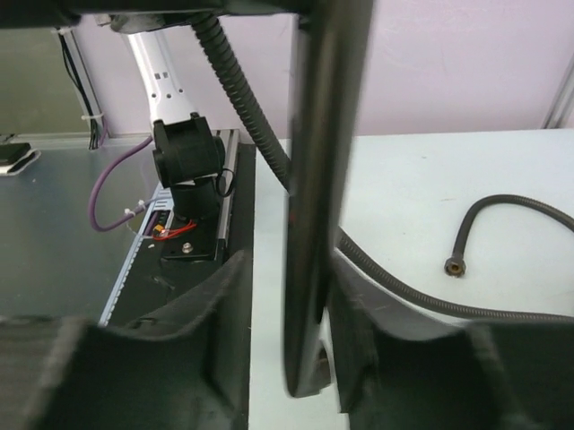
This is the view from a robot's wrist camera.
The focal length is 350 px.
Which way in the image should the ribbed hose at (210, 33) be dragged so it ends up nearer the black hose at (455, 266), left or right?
right
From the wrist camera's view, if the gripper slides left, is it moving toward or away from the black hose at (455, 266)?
away from
